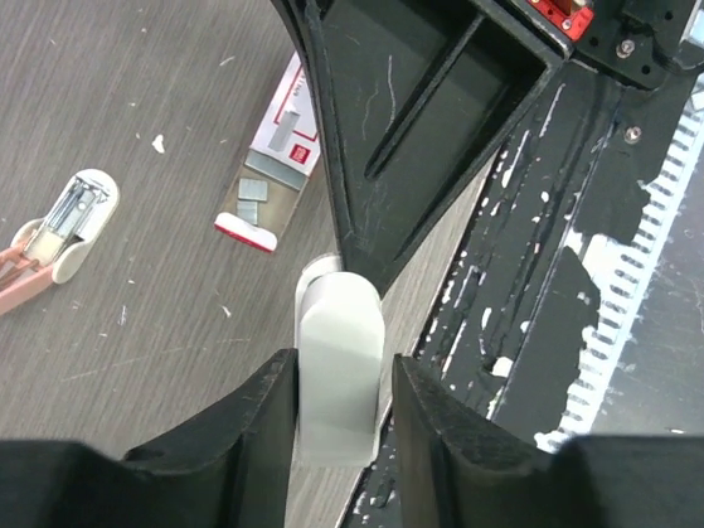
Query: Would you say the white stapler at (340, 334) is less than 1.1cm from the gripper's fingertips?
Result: no
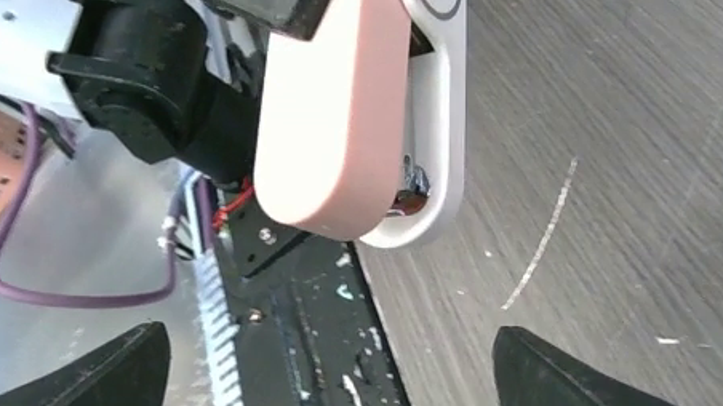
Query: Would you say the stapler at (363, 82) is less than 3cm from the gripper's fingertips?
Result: no
